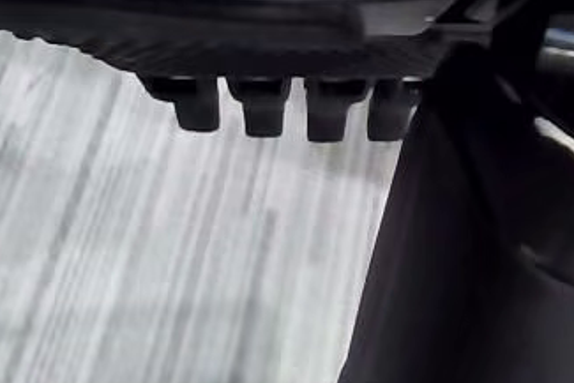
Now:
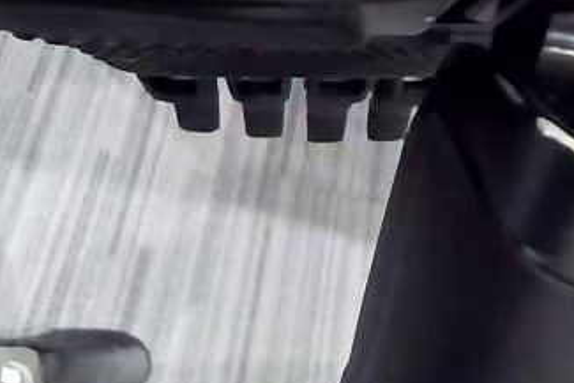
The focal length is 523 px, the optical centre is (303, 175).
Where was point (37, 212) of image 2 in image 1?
[180, 172]
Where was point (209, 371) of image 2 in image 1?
[328, 329]
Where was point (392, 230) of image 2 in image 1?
on the gripper
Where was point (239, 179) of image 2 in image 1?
[353, 151]
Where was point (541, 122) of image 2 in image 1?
on the gripper
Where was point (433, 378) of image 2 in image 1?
on the gripper
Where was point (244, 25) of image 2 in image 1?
on the gripper
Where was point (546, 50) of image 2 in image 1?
on the gripper
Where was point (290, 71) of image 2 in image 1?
on the gripper
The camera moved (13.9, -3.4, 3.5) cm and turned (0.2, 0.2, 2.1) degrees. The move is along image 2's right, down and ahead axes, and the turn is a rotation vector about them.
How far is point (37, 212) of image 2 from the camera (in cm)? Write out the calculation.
In image 1: (180, 172)
Lens distortion: small
With the camera's turn undone = (180, 172) rotated by (-0.2, -0.2, -2.1) degrees = (178, 178)
Parallax in x = 178 − 37 = 141 px
Pixels from centre = 178 − 303 = -125 px
Depth = (focal length × move right − pixels from centre × move ahead) / parallax = (523 × 13.9 − (-125) × 3.5) / 141 = (7269.7 − (-437.5)) / 141 = 7707.2 / 141 = 54.7 cm
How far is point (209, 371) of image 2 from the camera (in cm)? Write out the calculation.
In image 1: (328, 329)
Lens distortion: small
With the camera's turn undone = (328, 329) rotated by (-0.2, -0.2, -2.1) degrees = (332, 330)
Parallax in x = 332 − 209 = 123 px
Pixels from centre = 332 − 303 = 29 px
Depth = (focal length × move right − pixels from centre × move ahead) / parallax = (523 × 13.9 − 29 × 3.5) / 123 = (7269.7 − 101.5) / 123 = 7168.2 / 123 = 58.3 cm
